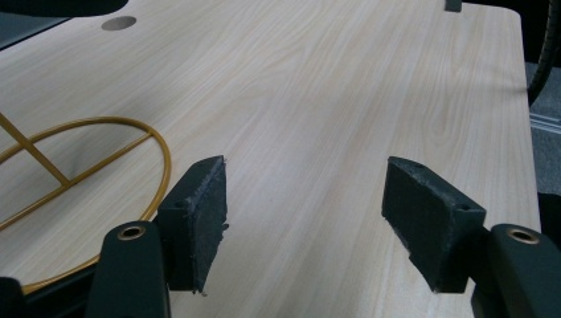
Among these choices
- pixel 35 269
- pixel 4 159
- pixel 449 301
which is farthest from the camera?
pixel 4 159

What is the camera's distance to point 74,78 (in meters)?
0.327

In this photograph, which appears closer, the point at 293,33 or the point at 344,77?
the point at 344,77

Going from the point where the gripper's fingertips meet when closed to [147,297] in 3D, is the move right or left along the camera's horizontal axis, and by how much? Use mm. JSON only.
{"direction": "left", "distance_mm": 32}

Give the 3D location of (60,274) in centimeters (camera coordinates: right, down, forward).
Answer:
(-13.8, 7.2, 17.8)

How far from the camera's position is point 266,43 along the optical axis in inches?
14.35

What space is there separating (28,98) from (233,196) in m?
0.268

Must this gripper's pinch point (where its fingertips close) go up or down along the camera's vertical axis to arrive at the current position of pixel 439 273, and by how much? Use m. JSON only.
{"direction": "down", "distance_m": 0.022}

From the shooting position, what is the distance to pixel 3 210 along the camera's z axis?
21.3cm

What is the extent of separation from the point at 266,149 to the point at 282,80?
0.102 m

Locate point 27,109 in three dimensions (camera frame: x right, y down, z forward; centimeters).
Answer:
(-26.0, -5.1, 29.2)

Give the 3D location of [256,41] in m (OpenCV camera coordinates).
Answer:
(-0.032, -0.150, 0.367)

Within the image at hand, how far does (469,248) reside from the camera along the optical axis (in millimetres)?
71

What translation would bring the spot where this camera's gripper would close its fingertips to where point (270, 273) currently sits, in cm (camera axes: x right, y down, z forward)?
(-1.6, 6.2, 6.2)

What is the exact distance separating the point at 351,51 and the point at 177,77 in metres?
0.205

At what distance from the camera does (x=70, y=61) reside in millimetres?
353

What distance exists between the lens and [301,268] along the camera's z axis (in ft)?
0.579

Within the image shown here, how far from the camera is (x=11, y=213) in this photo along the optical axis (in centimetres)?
21.0

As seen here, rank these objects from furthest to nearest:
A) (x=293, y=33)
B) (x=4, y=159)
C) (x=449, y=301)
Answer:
1. (x=293, y=33)
2. (x=4, y=159)
3. (x=449, y=301)

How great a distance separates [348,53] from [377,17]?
111mm

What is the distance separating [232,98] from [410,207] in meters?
0.235

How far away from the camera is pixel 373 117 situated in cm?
26.6

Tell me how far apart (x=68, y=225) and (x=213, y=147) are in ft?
0.388

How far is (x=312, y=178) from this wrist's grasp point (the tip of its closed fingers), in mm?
110

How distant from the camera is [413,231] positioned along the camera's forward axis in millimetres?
86

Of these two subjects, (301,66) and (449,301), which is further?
(301,66)
